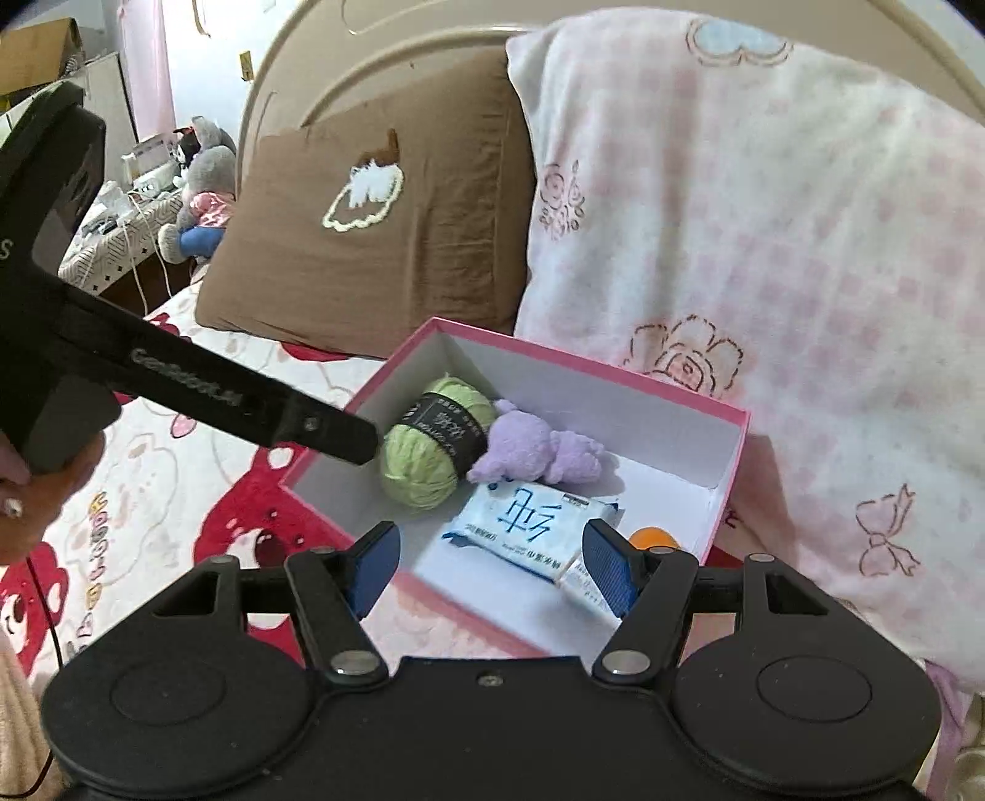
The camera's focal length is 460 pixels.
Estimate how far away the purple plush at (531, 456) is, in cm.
37.8
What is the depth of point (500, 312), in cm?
45.5
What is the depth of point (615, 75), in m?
0.249
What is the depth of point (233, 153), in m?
1.017
